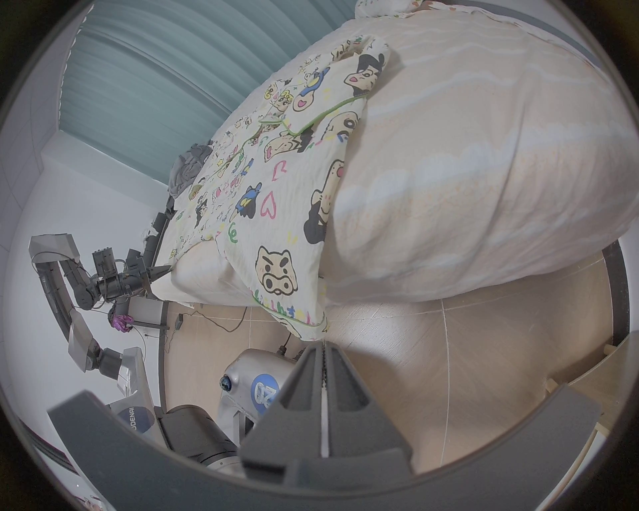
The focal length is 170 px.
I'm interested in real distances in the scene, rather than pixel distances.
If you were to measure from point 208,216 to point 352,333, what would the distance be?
482 mm

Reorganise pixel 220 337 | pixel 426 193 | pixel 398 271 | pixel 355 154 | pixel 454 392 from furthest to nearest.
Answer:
pixel 220 337 > pixel 454 392 > pixel 398 271 > pixel 355 154 > pixel 426 193

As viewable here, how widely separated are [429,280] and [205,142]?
114.8cm

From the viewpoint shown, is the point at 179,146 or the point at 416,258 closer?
the point at 416,258

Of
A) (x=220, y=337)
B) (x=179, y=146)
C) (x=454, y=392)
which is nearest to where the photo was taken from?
(x=454, y=392)

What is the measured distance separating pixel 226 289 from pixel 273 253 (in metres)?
0.197

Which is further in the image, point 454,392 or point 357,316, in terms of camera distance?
point 357,316

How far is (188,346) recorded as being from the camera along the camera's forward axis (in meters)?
1.217

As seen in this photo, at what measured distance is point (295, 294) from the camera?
130 millimetres

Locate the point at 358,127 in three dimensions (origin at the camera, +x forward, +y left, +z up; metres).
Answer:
(0.118, -0.032, 0.103)

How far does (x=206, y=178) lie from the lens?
0.403m

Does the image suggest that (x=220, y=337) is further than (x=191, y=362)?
No

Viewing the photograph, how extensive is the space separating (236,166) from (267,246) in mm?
235

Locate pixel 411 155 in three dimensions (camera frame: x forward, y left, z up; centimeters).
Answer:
(9.1, -5.8, 6.2)

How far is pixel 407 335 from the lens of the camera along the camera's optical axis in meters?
0.402

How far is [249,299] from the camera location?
0.958ft

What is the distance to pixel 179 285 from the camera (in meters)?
0.392

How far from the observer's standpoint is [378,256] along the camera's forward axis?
0.429 feet

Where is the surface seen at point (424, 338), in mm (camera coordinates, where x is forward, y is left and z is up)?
(376, -273, -213)

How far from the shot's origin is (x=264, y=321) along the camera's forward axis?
2.403 ft

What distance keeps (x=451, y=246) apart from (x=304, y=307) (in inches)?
4.73

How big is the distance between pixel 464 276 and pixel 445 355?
34.0 cm

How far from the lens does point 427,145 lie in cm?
8.5
